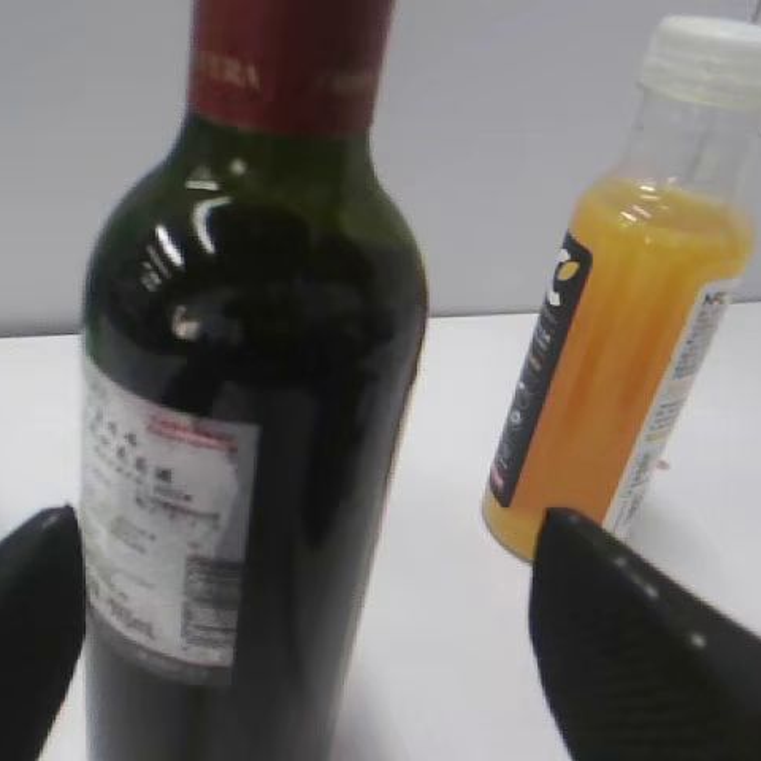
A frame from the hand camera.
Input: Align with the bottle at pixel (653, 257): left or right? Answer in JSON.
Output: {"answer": "right"}
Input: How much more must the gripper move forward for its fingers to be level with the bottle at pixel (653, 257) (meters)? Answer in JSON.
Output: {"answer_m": 0.106}
